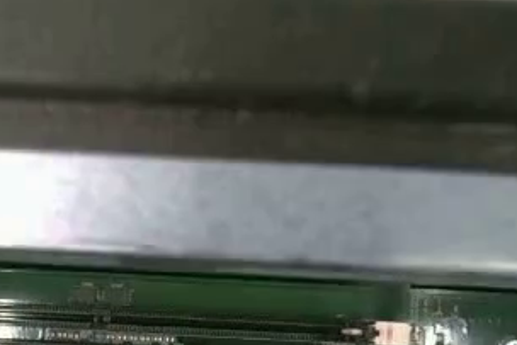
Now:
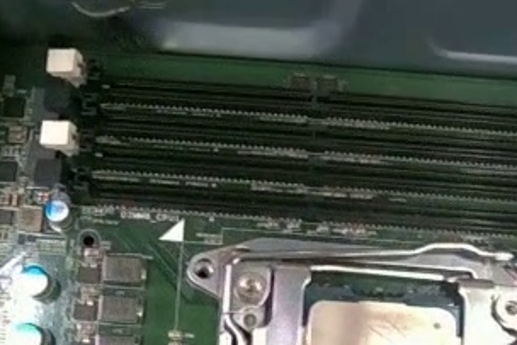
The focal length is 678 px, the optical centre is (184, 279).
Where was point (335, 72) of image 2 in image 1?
[124, 280]
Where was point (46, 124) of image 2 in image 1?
out of view
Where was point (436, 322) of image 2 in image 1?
out of view
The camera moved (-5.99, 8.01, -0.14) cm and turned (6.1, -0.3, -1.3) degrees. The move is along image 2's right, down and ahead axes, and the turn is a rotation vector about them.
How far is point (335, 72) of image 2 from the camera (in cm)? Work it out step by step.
In image 1: (124, 280)
Lens distortion: small
With the camera's turn undone = (124, 280) rotated by (-6.1, 0.3, 1.3) degrees = (126, 351)
Shift in y = 351 - 72 = 279 px
Pixels from centre = 351 - 279 = 72 px
Depth = (focal length * move down - pixels from centre * move ahead) / shift = (678 * 8.01 - 72 * (-0.14)) / 279 = (5430.78 - (-10.08)) / 279 = 5440.86 / 279 = 19.5 cm
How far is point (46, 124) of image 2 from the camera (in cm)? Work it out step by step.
In image 1: out of view, so can't triangulate
Depth ~ 17.1 cm
